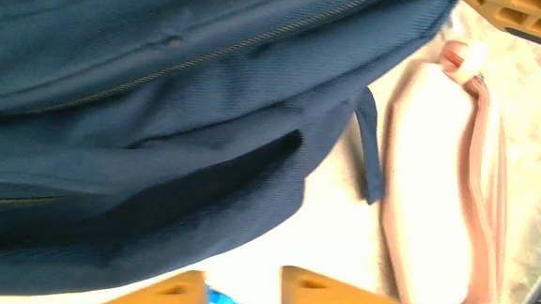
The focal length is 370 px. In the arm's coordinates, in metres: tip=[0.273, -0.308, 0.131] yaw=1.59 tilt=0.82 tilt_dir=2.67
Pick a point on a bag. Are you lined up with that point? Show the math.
Bag: at (443, 207)
Spot straight below the gripper: (139, 259)
Offset right in the image ≈ 0.230 m
Offset up in the image ≈ 0.037 m
Image right, in the arm's axes = (cos(yaw), sin(yaw)) = (cos(1.59), sin(1.59)) = (-0.019, 1.000)
Image up, in the arm's axes = (-sin(yaw), cos(yaw)) = (-1.000, -0.019)
Move = offset right × image right + offset up × image up = 0.230 × (-0.019, 1.000) + 0.037 × (-1.000, -0.019) = (-0.041, 0.229) m
Target = tip + move = (0.273, -0.308) + (-0.041, 0.229) = (0.232, -0.079) m
Distance to move = √((-0.041)² + 0.229²) = 0.233 m
Lined up (within 0.02 m)? 0.233 ≥ 0.02, so no
